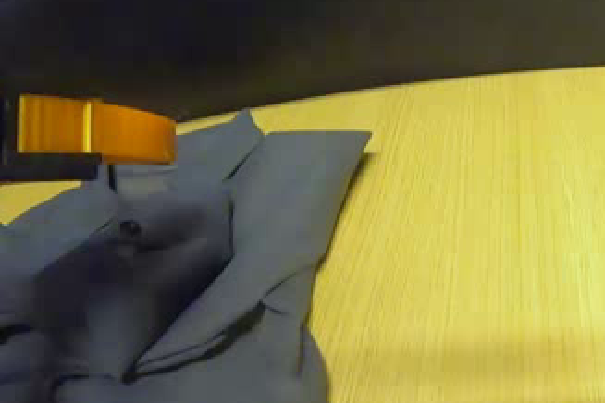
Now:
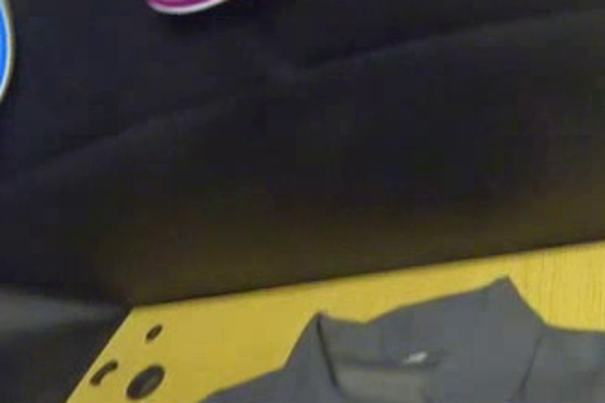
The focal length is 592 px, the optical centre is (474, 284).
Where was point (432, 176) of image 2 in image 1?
[190, 36]
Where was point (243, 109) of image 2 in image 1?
out of view
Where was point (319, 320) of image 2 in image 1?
hidden
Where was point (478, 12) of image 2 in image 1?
out of view
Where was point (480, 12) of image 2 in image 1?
out of view
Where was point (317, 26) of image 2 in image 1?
out of view
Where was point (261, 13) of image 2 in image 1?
out of view
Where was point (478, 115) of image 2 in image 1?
out of view
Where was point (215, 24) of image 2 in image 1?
out of view
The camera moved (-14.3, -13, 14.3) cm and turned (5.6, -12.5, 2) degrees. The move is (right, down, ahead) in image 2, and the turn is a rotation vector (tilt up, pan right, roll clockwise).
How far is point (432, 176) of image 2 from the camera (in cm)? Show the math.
Match in image 1: (190, 36)
Lens distortion: too large to triangulate
Depth by eye ≈ 42.1 cm
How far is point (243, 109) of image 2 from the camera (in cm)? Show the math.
Match in image 1: out of view, so can't triangulate
Depth by eye ≈ 36.0 cm
